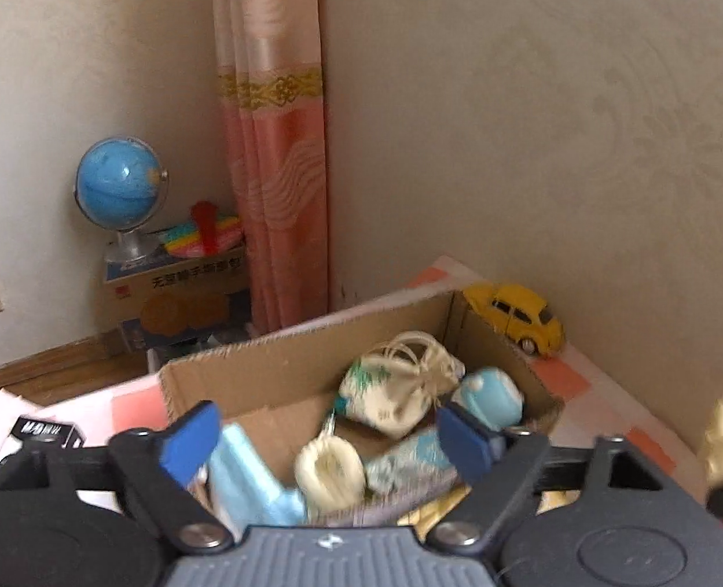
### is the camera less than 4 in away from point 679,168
No.

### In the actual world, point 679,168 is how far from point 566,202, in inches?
4.8 in.

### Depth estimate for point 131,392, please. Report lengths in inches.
12.7 in.

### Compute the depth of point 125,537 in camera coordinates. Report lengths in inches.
2.1 in.

